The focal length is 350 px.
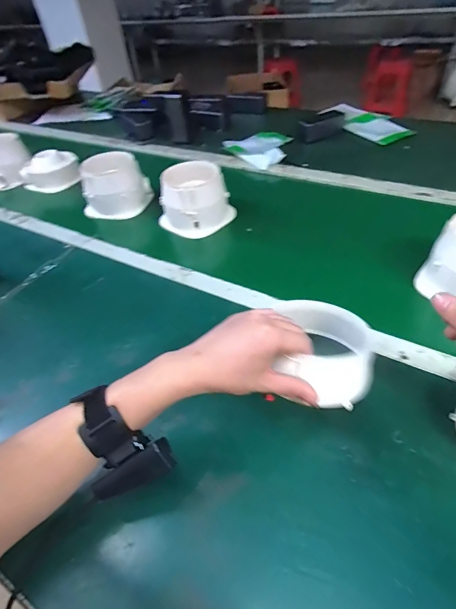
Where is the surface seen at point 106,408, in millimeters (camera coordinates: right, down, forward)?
(-103, 88, 300)

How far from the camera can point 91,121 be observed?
1.201 meters

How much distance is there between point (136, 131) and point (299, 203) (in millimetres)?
655

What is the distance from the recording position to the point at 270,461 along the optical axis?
370 mm

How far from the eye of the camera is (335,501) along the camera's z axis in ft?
1.094

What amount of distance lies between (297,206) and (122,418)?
555 mm

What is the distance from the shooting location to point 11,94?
3.731ft

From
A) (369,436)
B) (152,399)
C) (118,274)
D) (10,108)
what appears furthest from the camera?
(10,108)

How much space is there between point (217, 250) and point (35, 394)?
0.416 m

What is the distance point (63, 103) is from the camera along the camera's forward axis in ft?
4.141

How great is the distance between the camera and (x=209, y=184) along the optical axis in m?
0.636

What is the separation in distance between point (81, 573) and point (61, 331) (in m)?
0.322

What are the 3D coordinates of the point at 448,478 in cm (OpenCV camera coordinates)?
(21.5, 17.0, 34.4)

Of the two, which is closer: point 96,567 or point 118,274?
point 96,567

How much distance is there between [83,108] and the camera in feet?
4.201

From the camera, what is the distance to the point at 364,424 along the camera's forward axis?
38.8cm

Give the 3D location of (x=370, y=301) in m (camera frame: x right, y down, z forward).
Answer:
(0.288, -0.007, 0.710)

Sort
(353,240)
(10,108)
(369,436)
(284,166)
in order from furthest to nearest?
(10,108)
(284,166)
(353,240)
(369,436)

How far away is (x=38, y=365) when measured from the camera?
1.606 feet

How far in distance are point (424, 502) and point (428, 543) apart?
0.113 ft

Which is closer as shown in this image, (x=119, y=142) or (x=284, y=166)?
(x=284, y=166)

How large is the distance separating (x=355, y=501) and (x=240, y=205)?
53.7 cm
